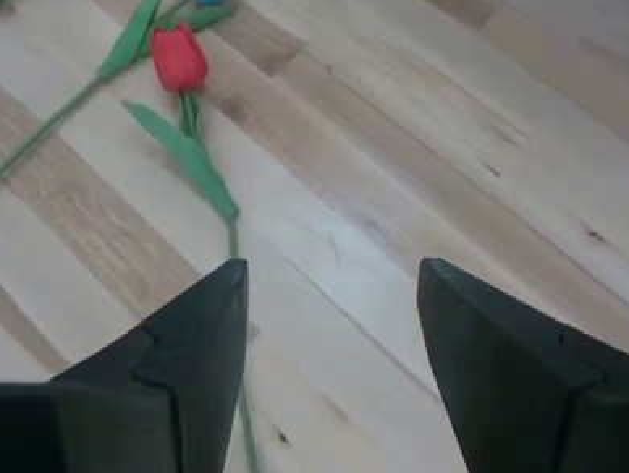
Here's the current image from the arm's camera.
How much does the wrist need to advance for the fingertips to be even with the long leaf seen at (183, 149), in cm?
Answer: 23.2 centimeters
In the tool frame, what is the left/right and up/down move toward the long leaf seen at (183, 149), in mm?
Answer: 78 millimeters left; 41 millimeters down
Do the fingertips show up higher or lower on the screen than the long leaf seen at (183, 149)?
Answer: lower
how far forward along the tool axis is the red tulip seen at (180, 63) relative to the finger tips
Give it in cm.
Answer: 25.8 centimeters
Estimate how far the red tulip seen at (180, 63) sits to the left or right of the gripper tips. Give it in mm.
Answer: 82 millimeters left
